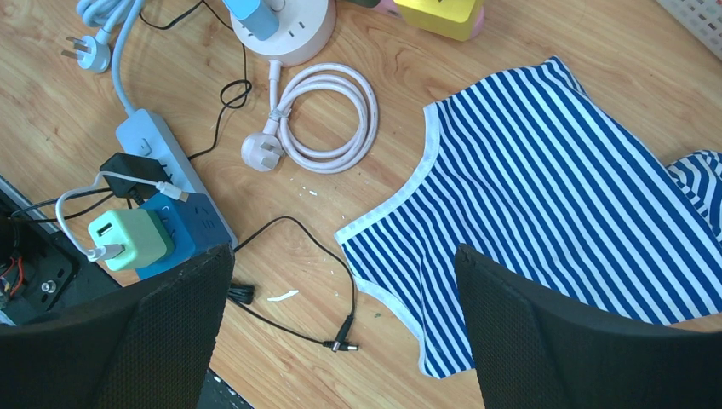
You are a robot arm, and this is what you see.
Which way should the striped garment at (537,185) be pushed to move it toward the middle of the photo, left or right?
left
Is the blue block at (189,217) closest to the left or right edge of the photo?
left
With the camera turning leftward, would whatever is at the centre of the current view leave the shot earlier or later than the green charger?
earlier
